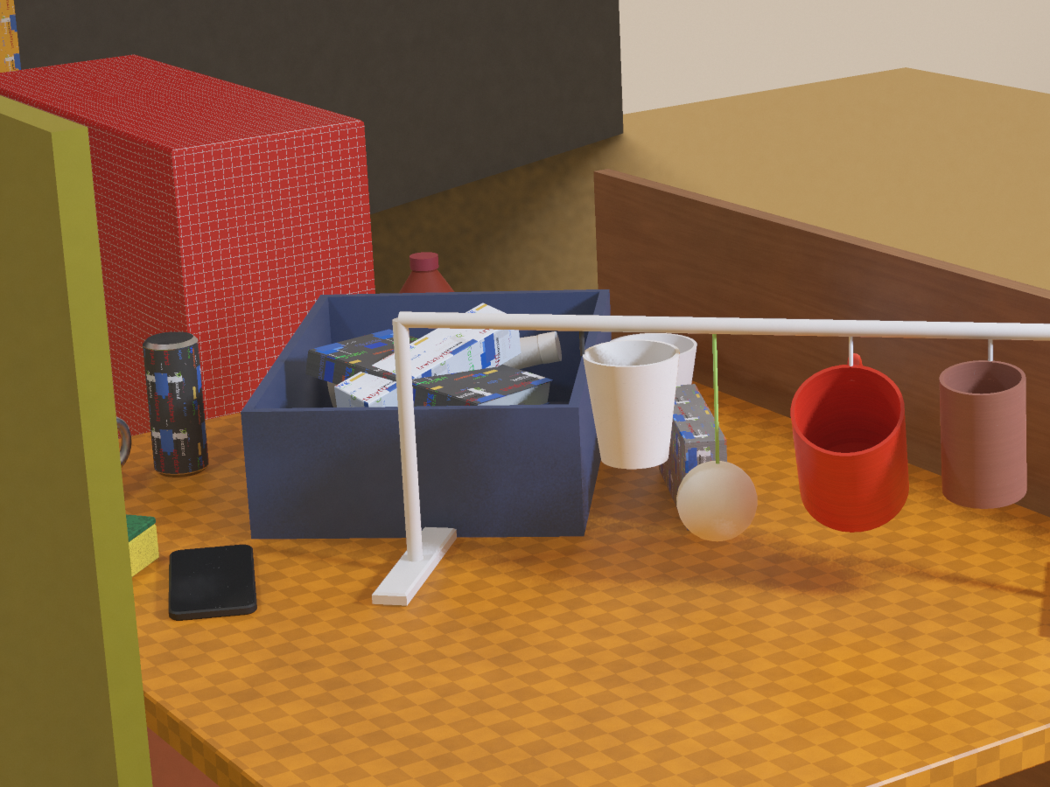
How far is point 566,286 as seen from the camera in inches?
231.90

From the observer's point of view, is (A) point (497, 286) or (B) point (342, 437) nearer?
(B) point (342, 437)

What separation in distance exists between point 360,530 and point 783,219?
59.0cm

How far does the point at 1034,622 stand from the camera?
198.5cm

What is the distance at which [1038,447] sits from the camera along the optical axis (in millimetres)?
2254

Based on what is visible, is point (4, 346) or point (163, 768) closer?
point (4, 346)

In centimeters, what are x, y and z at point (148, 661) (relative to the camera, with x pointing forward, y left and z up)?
(199.1, 29.9, -21.3)

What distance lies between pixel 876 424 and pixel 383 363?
498 millimetres

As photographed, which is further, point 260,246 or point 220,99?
point 220,99

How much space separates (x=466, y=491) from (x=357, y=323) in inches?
16.71

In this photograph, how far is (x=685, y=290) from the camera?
2689 mm

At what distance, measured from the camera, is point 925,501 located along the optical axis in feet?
7.425

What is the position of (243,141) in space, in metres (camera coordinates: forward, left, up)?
(3.421, 0.384, 0.345)

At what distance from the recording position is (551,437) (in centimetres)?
219.3

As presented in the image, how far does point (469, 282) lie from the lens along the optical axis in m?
5.971

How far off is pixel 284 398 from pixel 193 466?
131mm

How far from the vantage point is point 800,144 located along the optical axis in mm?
7327
